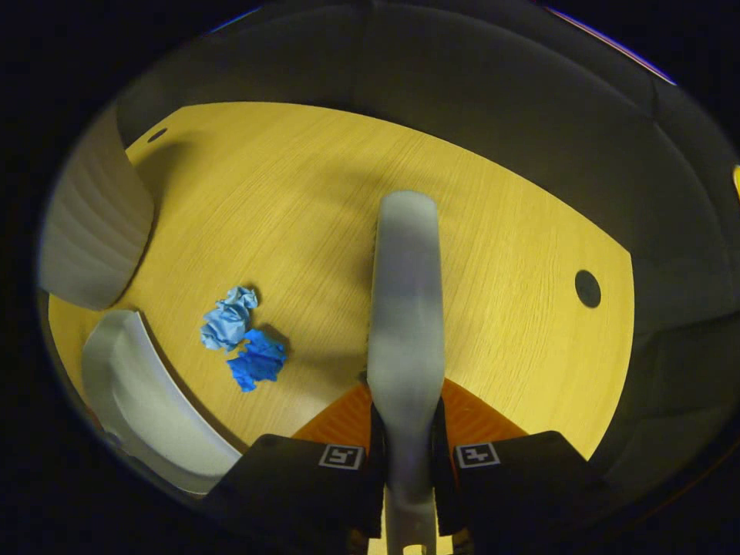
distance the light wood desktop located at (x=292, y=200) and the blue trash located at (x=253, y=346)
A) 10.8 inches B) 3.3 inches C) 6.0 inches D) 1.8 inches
C
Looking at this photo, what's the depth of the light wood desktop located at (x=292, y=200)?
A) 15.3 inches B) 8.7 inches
B
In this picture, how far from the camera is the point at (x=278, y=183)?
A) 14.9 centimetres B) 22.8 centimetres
B
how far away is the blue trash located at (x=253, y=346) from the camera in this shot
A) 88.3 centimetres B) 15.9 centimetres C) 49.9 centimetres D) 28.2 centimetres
B
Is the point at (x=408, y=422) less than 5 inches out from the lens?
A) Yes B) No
A
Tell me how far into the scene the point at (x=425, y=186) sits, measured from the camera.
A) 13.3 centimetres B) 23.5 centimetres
B
